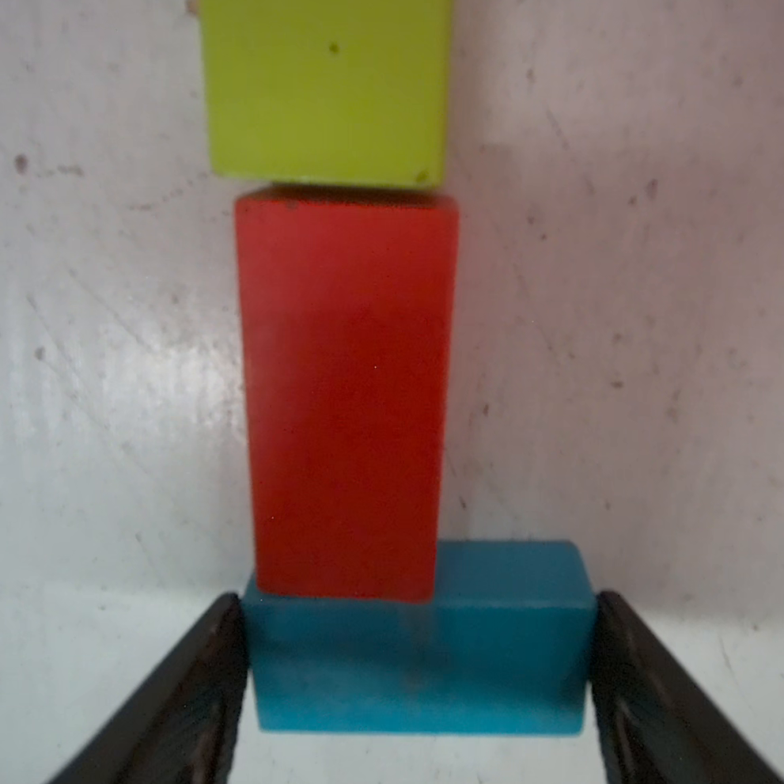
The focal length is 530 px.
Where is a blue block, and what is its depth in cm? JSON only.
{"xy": [418, 657], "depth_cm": 9.2}
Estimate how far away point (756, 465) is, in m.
0.096
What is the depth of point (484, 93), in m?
0.078
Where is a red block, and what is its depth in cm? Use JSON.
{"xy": [347, 396], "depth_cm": 7.9}
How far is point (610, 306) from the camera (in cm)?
8.7
